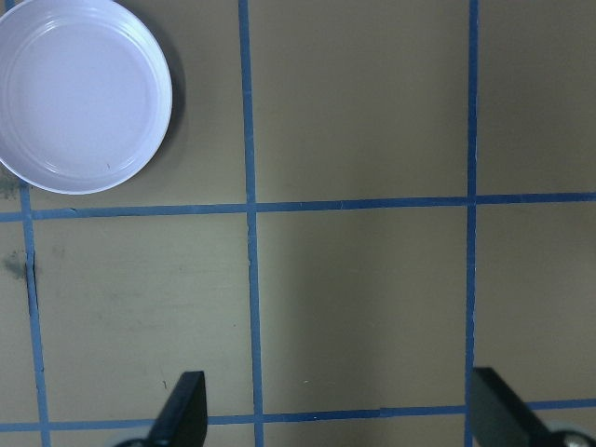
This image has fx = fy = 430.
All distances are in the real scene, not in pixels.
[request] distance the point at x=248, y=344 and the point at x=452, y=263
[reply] roughly 24.5 centimeters
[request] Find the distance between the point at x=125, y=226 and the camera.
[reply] It's roughly 46.7 centimeters from the lens.
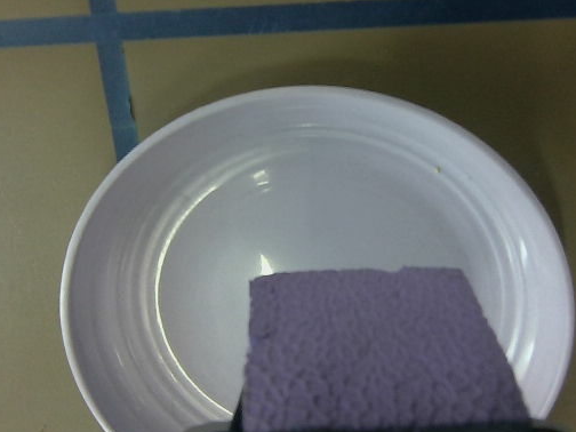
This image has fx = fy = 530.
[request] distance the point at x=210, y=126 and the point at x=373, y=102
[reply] roughly 5.8 centimeters
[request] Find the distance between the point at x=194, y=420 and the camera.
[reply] It's roughly 25.2 centimeters from the lens.
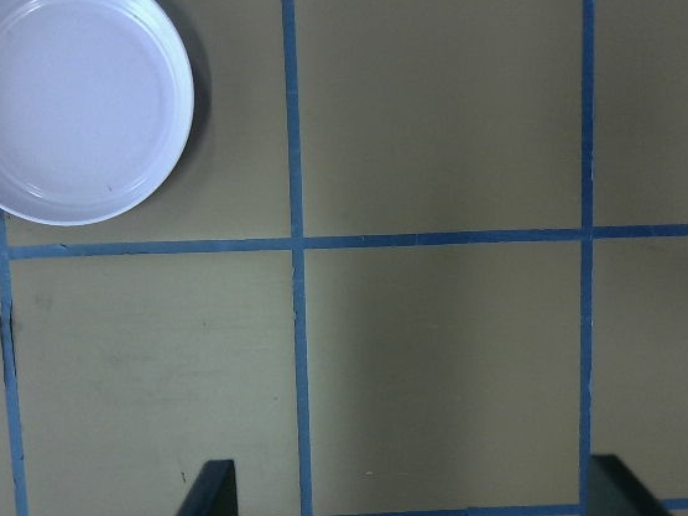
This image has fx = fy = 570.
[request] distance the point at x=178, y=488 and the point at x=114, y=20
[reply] roughly 38.7 centimeters
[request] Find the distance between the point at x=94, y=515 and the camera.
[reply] It's roughly 49.5 centimeters from the lens.
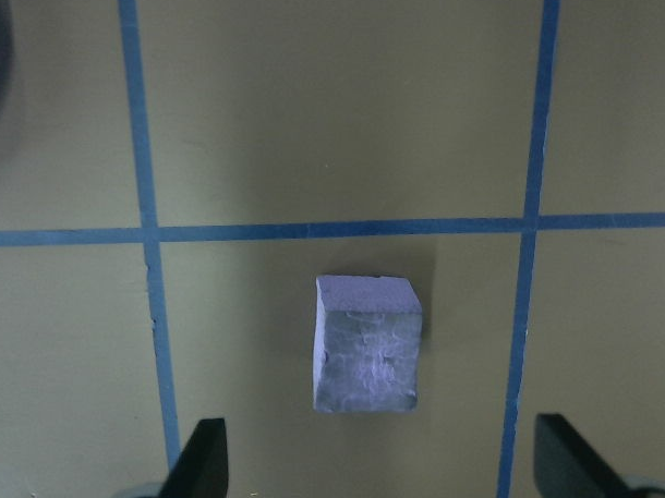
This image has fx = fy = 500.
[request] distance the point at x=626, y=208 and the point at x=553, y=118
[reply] roughly 7.9 centimeters
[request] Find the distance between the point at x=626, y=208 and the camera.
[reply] It's roughly 32.4 centimeters from the lens.
